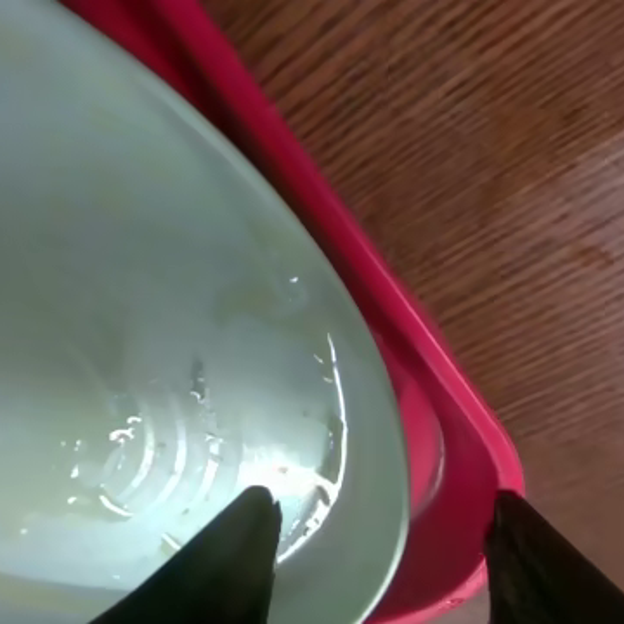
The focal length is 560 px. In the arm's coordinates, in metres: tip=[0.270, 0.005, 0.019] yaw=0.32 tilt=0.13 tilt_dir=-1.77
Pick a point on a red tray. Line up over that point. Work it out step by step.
Red tray: at (425, 432)
Spot straight below the gripper: (387, 403)
Error right in the image ≈ 0.008 m
Error up in the image ≈ -0.007 m
Image right, in the arm's axes = (cos(yaw), sin(yaw)) = (cos(0.32), sin(0.32)) = (0.949, 0.315)
Image up, in the arm's axes = (-sin(yaw), cos(yaw)) = (-0.315, 0.949)
Move = error right × image right + error up × image up = 0.008 × (0.949, 0.315) + (-0.007) × (-0.315, 0.949) = (0.010, -0.004) m
New position = tip + move = (0.270, 0.005) + (0.010, -0.004) = (0.280, 0.001) m
Distance to move = √(0.010² + (-0.004)²) = 0.011 m
Lined up before the move (within 0.02 m)? 0.011 < 0.02, so yes
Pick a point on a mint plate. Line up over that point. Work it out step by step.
Mint plate: at (35, 312)
Spot straight below the gripper: (387, 403)
Error right in the image ≈ -0.073 m
Error up in the image ≈ 0.019 m
Image right, in the arm's axes = (cos(yaw), sin(yaw)) = (cos(0.32), sin(0.32)) = (0.949, 0.315)
Image up, in the arm's axes = (-sin(yaw), cos(yaw)) = (-0.315, 0.949)
Move = error right × image right + error up × image up = -0.073 × (0.949, 0.315) + 0.019 × (-0.315, 0.949) = (-0.075, -0.005) m
New position = tip + move = (0.270, 0.005) + (-0.075, -0.005) = (0.195, 0.000) m
Distance to move = √((-0.075)² + (-0.005)²) = 0.075 m
Lined up before the move (within 0.02 m)? 0.075 ≥ 0.02, so no
